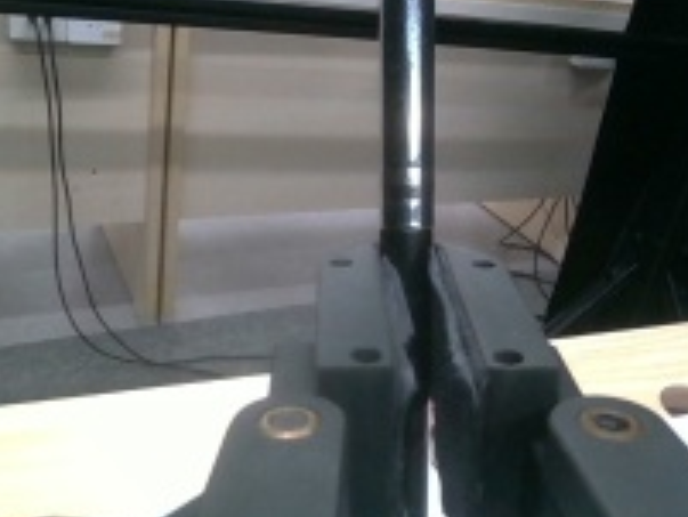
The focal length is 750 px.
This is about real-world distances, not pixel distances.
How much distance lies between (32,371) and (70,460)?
118.5cm

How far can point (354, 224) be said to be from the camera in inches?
82.02

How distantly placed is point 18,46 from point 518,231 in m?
1.458

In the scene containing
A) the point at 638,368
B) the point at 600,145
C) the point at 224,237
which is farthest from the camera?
the point at 224,237

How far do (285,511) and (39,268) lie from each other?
70.05 inches

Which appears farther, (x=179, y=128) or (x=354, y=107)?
(x=354, y=107)

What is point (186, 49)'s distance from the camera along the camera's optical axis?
4.408 ft

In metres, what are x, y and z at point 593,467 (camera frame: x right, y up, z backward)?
(0.022, -0.018, -0.065)

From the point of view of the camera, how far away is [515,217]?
2.216 metres

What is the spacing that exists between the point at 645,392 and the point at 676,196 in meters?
1.104

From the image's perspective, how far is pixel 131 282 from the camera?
1.630 m

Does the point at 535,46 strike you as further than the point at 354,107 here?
No

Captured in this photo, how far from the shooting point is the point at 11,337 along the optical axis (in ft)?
4.870

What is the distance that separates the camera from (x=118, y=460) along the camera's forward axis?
33.9cm

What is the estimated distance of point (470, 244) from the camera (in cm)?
210.9

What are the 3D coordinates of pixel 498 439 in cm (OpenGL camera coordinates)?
(1.6, -1.9, -7.9)

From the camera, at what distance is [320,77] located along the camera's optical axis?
4.897ft

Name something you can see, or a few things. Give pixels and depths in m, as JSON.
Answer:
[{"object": "thin black brush", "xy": [405, 107], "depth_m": 0.111}]
